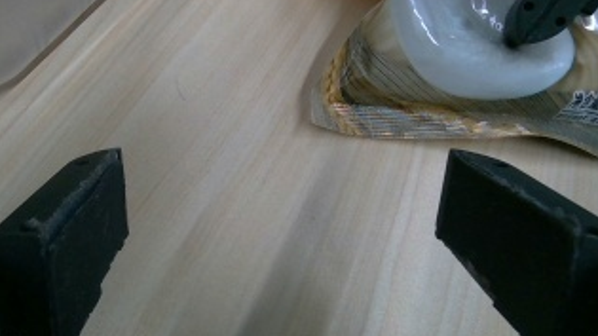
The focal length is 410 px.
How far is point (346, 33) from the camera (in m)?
0.189
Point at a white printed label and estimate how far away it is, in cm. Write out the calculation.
Pixel: (597, 109)
Endpoints: (591, 124), (597, 91)
Apparent span = sqrt((597 - 591)^2 + (124 - 91)^2) = 34 px
Real span: about 1.3 cm
Distance from the camera = focal length * real span / apparent span = 410 * 1.3 / 34 = 15.7 cm
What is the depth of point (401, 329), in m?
0.131
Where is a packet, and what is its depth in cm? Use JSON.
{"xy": [378, 99], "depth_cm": 16.0}
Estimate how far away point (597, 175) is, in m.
0.168
